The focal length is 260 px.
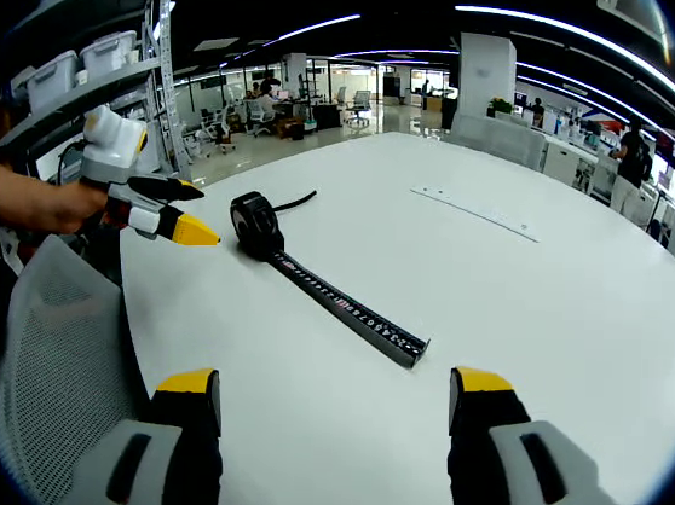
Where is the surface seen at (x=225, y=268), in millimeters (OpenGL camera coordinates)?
(-161, -24, -344)

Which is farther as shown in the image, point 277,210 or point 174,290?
point 277,210

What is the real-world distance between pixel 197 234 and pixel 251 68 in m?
6.62

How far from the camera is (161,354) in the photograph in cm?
22.3

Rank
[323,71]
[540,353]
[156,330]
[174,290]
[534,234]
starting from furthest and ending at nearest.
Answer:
1. [323,71]
2. [534,234]
3. [174,290]
4. [156,330]
5. [540,353]

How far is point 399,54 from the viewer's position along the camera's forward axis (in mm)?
4770

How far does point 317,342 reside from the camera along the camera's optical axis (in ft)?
0.81

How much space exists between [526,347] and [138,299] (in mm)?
514

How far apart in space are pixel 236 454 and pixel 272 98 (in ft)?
17.90

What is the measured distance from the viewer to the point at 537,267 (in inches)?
12.44

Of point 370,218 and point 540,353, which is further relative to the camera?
point 370,218

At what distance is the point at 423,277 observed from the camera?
31.6 cm

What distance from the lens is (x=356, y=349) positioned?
23.8 cm

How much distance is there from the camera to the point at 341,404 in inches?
7.57

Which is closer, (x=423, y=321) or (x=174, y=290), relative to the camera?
(x=423, y=321)

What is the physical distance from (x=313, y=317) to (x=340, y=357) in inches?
2.29

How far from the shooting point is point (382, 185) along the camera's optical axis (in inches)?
22.05

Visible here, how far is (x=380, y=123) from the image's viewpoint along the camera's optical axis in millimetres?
4589

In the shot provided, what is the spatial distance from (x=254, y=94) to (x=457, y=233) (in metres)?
5.70

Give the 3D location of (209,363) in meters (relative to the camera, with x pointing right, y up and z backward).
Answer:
(-0.131, -0.114, -0.222)

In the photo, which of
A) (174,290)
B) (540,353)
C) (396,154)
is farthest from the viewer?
(396,154)

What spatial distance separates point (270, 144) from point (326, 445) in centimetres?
454.1

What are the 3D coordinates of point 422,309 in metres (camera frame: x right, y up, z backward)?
(0.096, -0.065, -0.274)
